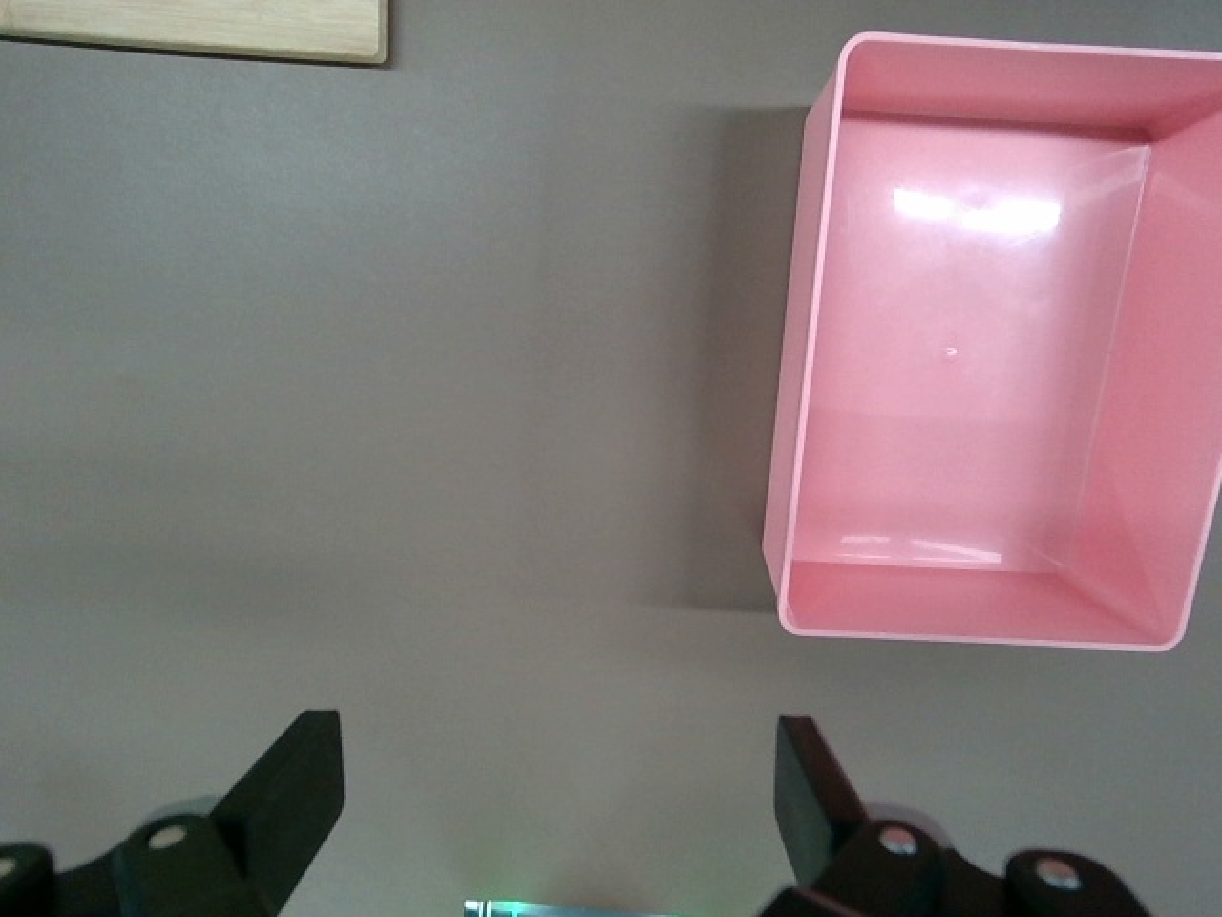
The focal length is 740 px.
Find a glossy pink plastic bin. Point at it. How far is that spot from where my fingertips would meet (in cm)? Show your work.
Where the fingertips would meet: at (567, 730), depth: about 16.4 cm
Glossy pink plastic bin: at (999, 438), depth: about 50.9 cm
Forward = object depth - fingertip depth = 50.9 - 16.4 = 34.5 cm
Right of the fingertips: about 27.7 cm
Down from the fingertips: about -7.6 cm
Distance = sqrt(forward^2 + right^2 + down^2) = sqrt(34.5^2 + 27.7^2 + (-7.6)^2) = 44.9 cm
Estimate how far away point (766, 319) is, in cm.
49.3
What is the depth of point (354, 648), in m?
0.543
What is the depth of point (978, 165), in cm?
47.0
